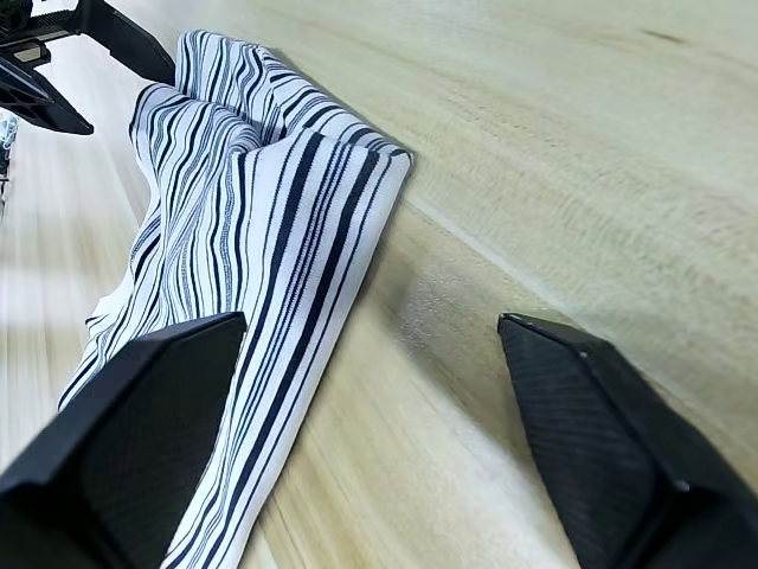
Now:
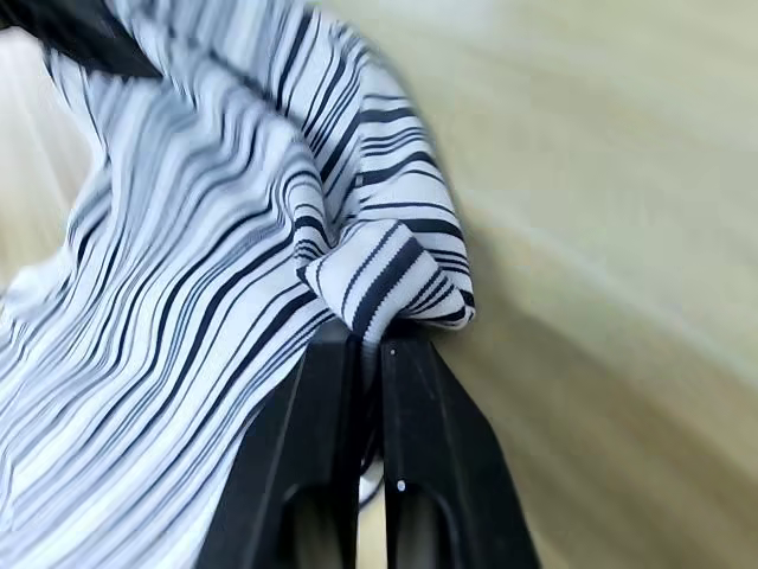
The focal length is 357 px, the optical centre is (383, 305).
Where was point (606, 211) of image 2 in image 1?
[503, 206]
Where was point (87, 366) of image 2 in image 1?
hidden
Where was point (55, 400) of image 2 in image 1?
hidden
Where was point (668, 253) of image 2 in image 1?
[547, 239]
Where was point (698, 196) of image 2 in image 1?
[569, 186]
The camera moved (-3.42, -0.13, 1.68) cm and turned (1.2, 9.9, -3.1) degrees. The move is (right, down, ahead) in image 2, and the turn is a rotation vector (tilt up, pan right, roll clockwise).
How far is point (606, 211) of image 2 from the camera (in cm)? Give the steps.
In image 1: (503, 206)
Lens distortion: small
With the camera's turn undone = (503, 206) rotated by (-1.2, -9.9, 3.1) degrees = (442, 223)
Disparity in x = 442 - 606 = -164 px
Pixels from centre = 442 - 383 = 59 px
Depth = (focal length * move right - pixels from centre * move ahead) / disparity = (357 * (-3.42) - 59 * 1.68) / (-164) = (-1220.94 - 99.12) / (-164) = -1320.06 / (-164) = 8.0 cm
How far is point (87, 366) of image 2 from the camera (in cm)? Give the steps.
In image 1: hidden, so can't triangulate
Depth by eye ≈ 15.9 cm
